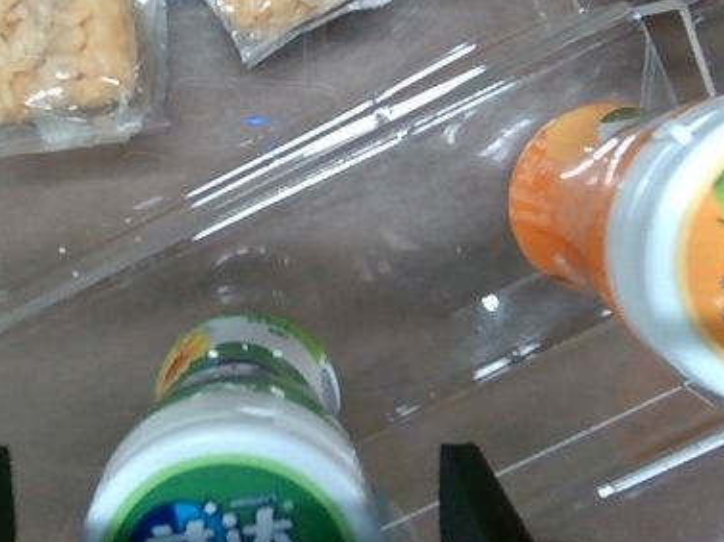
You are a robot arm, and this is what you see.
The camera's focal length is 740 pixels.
For a straight-on approach to the green gum @ column 235, row 535, what lateral and vertical repositioning does the gripper need first? No need to be exact. Say it as you would aloud.
Answer:
right: two millimetres / down: one millimetre
In tool terms, how much left/right and up/down until the tool tip points at the orange-lidded bottle @ column 721, row 245? No need to be exact. Say it as you would aloud.
Answer:
right: eighty-three millimetres / up: fifty millimetres
